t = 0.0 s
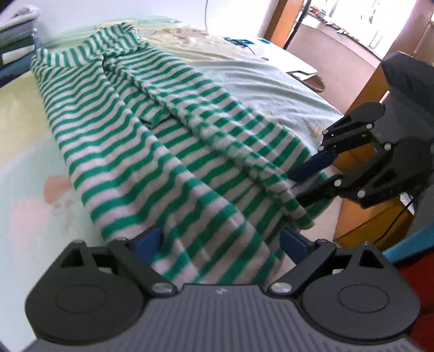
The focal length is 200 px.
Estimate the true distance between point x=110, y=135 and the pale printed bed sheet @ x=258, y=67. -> Around 36.7 cm.
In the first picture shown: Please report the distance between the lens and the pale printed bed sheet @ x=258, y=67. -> Depth: 41.0 cm.
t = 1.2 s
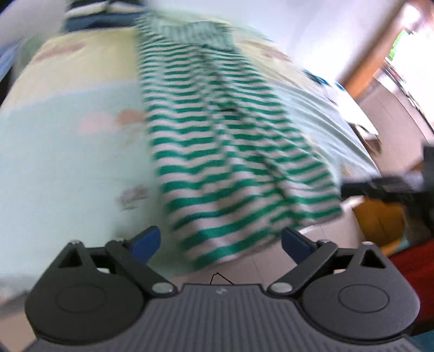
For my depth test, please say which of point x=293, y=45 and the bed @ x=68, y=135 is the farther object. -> That would be point x=293, y=45.
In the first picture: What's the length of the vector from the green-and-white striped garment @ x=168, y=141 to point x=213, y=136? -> About 4.8 cm apart.
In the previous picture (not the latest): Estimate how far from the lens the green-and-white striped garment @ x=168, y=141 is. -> Roughly 20.7 cm from the viewpoint.
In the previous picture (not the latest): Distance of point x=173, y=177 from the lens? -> Its depth is about 17.1 cm.
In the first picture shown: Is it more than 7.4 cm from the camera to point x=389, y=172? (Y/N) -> Y
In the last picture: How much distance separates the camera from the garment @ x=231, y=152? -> Estimated at 22.4 cm.
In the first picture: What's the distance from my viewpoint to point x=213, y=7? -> About 75.3 cm.
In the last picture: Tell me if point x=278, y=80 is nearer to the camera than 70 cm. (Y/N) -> Y
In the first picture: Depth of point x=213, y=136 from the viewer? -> Point x=213, y=136 sits about 20.9 cm away.
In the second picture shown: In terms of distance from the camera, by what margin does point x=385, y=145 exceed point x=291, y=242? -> That's about 186.6 cm.
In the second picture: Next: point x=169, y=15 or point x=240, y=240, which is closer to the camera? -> Closer: point x=240, y=240
